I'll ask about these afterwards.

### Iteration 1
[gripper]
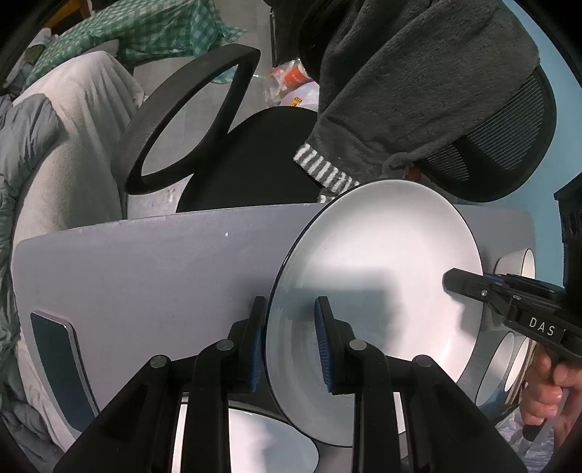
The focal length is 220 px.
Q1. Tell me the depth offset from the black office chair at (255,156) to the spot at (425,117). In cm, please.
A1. -9.7 cm


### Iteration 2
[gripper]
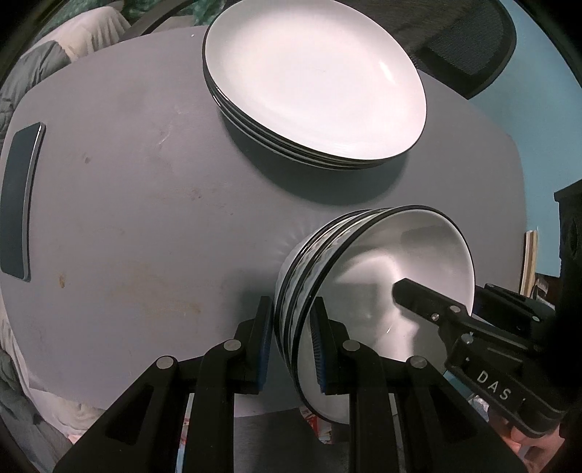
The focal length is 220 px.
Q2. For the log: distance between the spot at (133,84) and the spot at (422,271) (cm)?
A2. 25.1 cm

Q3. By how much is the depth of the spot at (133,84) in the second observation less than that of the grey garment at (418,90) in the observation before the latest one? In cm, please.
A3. 11.3 cm

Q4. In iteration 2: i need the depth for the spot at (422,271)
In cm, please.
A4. 11.8 cm

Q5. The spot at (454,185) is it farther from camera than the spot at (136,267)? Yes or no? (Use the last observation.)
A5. yes

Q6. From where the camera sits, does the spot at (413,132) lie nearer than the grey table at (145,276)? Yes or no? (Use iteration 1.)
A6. no

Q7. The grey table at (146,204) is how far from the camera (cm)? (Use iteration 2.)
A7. 12.7 cm

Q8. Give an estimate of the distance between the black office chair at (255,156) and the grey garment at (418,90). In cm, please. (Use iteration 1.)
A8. 28.2 cm

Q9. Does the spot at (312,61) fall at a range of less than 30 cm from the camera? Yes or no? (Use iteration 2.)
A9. yes

